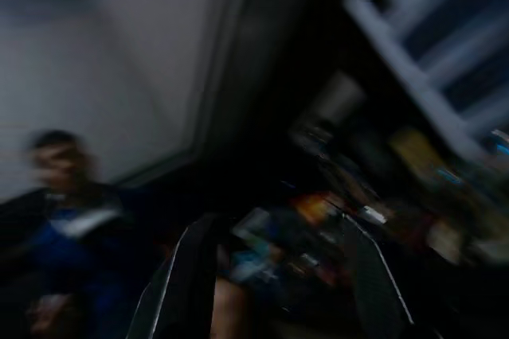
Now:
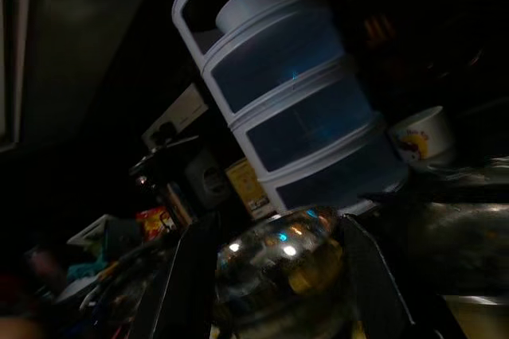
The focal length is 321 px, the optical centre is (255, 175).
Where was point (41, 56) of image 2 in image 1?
[218, 82]
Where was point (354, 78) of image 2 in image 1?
out of view
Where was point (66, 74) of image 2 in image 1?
[231, 94]
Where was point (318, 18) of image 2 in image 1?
out of view
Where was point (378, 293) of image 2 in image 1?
on the gripper
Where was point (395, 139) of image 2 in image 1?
out of view
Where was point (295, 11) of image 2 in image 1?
out of view
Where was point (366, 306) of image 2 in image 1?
on the gripper
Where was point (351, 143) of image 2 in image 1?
out of view
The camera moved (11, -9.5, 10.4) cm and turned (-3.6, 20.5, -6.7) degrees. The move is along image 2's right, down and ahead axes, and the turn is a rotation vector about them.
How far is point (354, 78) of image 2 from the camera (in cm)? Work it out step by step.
In image 1: out of view, so can't triangulate
Estimated depth ≈ 50.8 cm
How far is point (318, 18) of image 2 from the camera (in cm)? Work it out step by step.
In image 1: out of view, so can't triangulate
Estimated depth ≈ 50.7 cm
